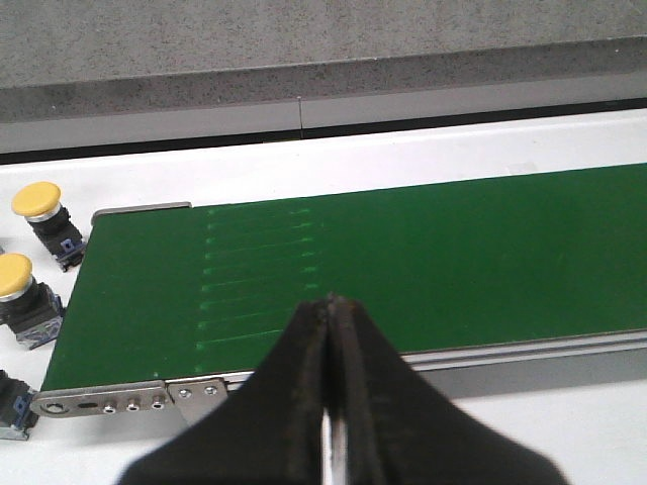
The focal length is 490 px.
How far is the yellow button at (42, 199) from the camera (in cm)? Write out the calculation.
Physical size: about 3.6 cm
Edges: (13, 199), (59, 199)
Apparent size = 59 - 13 = 46 px
Depth = focal length * physical size / apparent size = 490 * 3.6 / 46 = 38.3 cm
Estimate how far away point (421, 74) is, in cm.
52.0
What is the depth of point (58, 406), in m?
0.298
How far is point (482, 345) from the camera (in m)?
0.306
